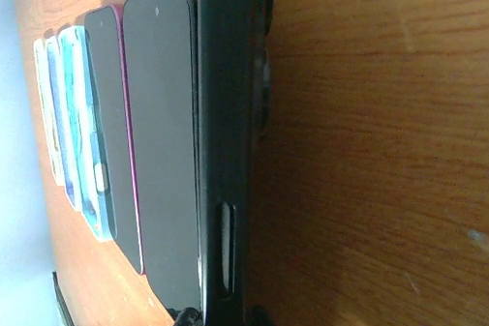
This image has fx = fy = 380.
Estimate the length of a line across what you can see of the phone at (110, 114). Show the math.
Physical size ≈ 14.5 cm
Opposite edges: (101, 8), (122, 251)
Size in the image = √((122 - 101)² + (251 - 8)²) = 244 px
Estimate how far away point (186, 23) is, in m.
0.116
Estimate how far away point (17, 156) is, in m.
0.767
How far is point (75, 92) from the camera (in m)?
0.300
